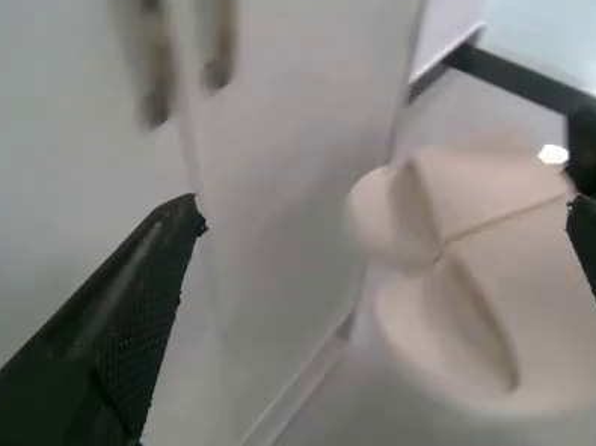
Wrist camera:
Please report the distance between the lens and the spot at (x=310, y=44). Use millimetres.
approx. 351 millimetres

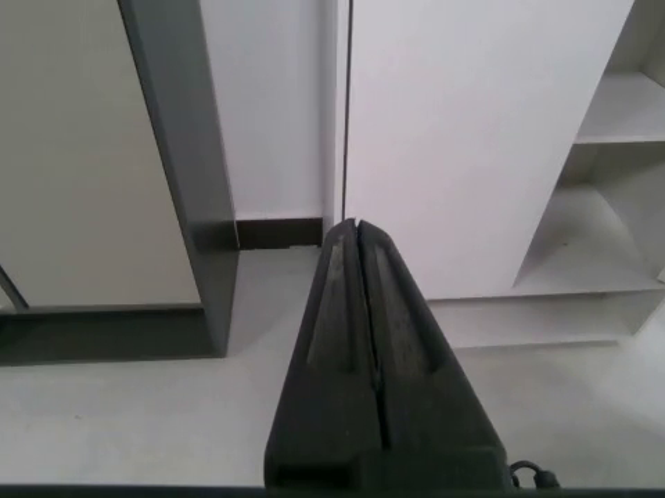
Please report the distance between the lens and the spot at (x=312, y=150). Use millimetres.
approx. 687 millimetres

